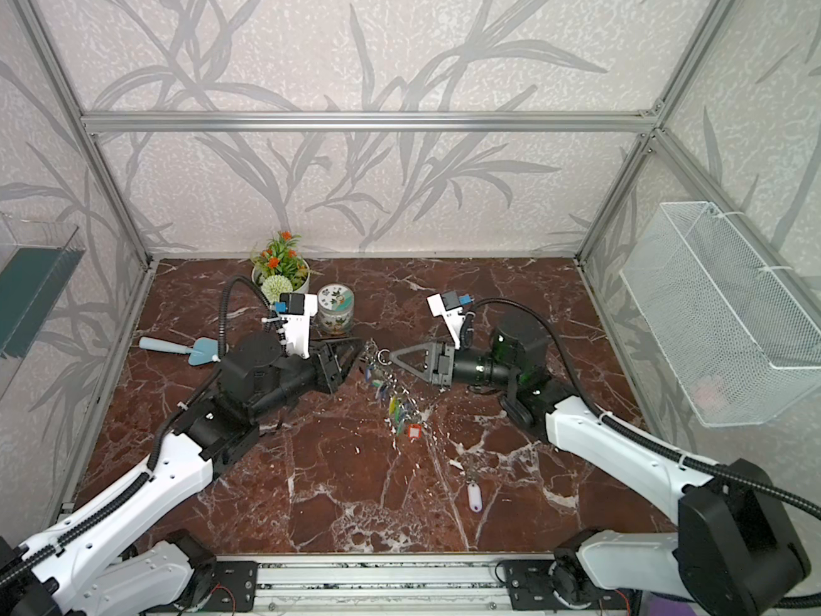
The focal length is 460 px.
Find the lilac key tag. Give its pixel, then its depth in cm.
(475, 496), 84.9 cm
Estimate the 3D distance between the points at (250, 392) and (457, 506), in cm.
49.7
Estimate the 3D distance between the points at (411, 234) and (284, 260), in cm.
38.8
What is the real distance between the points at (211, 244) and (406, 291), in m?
0.54
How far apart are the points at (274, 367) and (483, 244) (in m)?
0.88
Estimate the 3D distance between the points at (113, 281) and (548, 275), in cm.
110.5
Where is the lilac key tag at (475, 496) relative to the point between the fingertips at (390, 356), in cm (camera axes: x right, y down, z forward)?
16.6, 27.0, 10.6
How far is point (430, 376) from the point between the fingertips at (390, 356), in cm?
7.4
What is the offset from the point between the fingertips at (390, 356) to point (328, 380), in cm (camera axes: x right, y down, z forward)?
-9.5, 1.9, -11.2
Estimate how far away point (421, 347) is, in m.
0.72
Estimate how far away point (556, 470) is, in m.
0.88
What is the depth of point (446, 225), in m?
1.23
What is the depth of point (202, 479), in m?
0.53
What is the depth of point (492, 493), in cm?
85.3
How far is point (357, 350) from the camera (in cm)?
69.9
